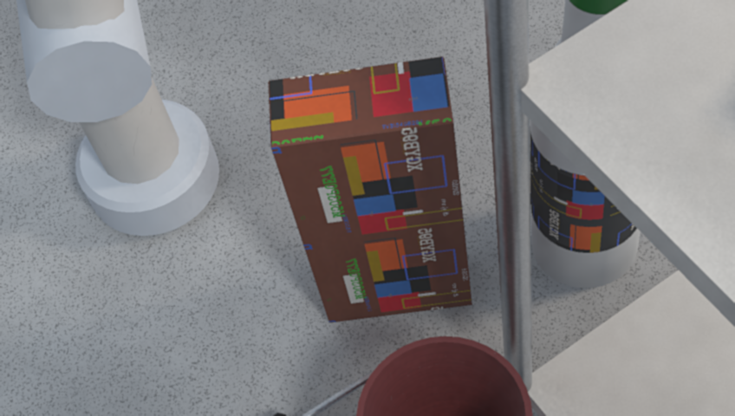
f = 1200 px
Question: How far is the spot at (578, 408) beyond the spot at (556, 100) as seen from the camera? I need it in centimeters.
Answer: 21.7 cm

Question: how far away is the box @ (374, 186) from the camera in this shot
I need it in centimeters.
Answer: 56.1 cm

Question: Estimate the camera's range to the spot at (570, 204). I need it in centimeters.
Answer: 59.8 cm

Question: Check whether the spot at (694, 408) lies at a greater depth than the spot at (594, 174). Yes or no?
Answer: yes

